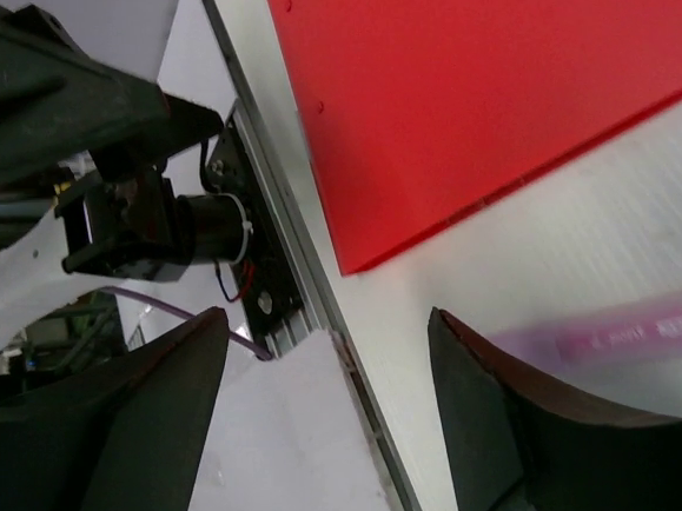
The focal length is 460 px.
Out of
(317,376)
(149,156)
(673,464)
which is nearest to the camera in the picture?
(673,464)

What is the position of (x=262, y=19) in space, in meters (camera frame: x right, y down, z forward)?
(-0.068, -0.204, 0.404)

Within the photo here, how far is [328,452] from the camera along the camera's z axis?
0.36 metres

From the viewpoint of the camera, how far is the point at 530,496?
0.221 feet

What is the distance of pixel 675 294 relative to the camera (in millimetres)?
171

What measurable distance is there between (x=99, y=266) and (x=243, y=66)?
0.23 meters

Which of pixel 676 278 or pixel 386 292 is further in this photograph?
pixel 386 292

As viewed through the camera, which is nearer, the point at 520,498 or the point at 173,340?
the point at 520,498

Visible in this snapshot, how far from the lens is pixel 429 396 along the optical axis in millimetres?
275

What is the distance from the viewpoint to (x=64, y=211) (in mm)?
342

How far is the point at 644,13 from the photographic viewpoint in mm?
170

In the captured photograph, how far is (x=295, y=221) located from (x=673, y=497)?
13.77 inches

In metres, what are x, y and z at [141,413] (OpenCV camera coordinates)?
(-0.037, 0.030, 0.086)

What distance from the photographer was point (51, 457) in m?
0.06

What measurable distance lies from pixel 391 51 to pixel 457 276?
133 millimetres

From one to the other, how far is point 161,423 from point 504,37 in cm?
21.2

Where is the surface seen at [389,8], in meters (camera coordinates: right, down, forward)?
(0.028, -0.141, 0.265)

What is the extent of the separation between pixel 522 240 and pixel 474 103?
0.233ft

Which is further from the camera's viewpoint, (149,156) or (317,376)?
(317,376)

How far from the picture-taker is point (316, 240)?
36.0cm

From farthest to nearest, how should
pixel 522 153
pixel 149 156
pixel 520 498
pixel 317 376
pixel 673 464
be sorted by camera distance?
pixel 317 376, pixel 149 156, pixel 522 153, pixel 520 498, pixel 673 464

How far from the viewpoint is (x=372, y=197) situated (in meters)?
0.28

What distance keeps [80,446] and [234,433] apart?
1.561 ft
